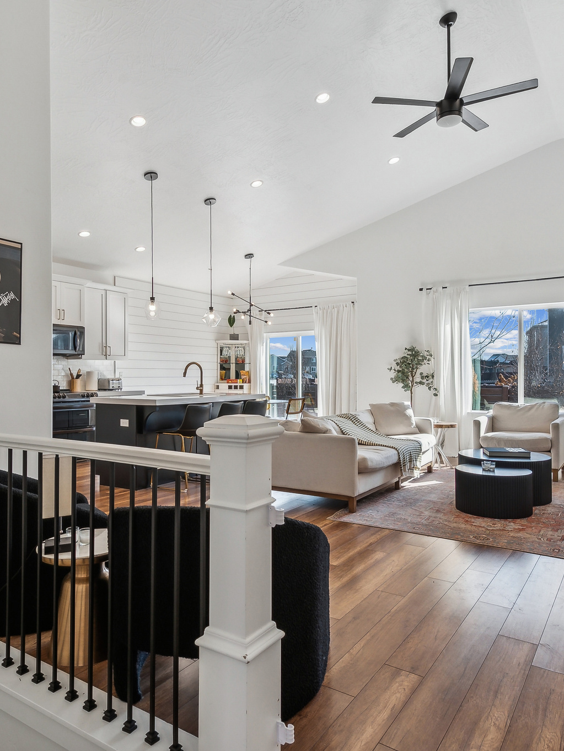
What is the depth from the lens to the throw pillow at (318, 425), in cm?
478.9
